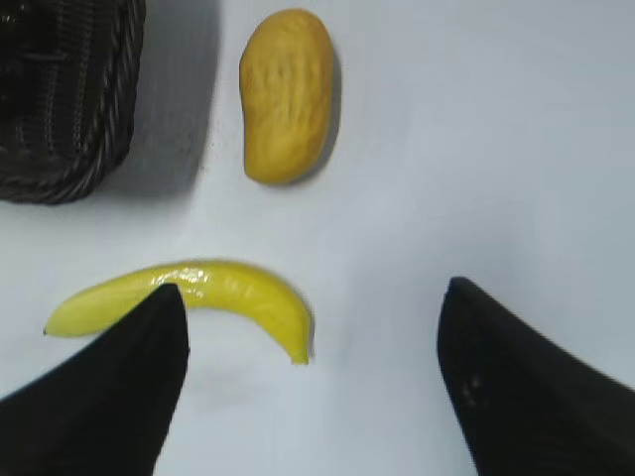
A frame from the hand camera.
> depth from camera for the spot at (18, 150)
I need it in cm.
roughly 33 centimetres
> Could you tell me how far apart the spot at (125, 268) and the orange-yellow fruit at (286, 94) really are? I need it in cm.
roughly 17 centimetres
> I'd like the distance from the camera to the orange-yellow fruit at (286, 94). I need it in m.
roughly 0.29 metres
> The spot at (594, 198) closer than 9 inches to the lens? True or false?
false
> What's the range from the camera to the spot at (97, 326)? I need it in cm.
roughly 32 centimetres
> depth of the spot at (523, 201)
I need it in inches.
roughly 14 inches
